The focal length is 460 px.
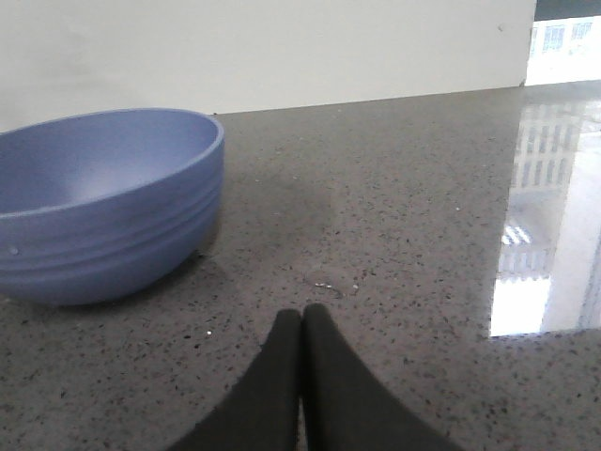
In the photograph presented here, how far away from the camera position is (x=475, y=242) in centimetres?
26.9

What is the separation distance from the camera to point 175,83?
1.770 feet

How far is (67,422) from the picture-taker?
18.0 cm

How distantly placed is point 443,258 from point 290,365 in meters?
0.190

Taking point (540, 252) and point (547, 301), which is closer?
point (547, 301)

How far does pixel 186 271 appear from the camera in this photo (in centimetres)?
26.6

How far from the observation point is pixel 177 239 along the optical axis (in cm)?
22.2

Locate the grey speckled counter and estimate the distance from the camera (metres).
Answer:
[405, 216], 0.303 metres

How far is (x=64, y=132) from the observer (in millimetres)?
307

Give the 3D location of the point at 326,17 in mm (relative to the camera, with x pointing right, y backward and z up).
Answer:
(24, -507, 217)

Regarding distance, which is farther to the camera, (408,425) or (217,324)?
(217,324)

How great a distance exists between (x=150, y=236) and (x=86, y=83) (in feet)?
1.351

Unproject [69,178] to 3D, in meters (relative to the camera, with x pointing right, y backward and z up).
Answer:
(-0.156, -0.309, 0.025)

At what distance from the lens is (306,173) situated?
0.379 metres

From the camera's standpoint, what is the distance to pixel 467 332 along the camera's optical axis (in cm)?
20.6

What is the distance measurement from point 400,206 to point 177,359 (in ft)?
0.586

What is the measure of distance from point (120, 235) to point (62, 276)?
0.102ft

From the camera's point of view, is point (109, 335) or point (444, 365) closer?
point (444, 365)
